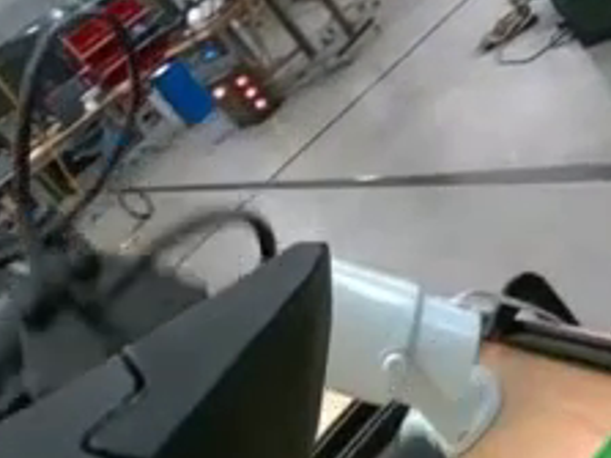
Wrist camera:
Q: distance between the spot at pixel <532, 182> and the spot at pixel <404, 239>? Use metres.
0.57
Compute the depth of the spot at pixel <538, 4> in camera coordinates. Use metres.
4.50
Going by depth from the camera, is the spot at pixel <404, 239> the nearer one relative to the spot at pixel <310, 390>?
No.
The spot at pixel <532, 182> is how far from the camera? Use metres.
3.04
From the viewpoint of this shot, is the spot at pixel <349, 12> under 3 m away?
No.
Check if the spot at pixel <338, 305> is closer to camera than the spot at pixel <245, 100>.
Yes.
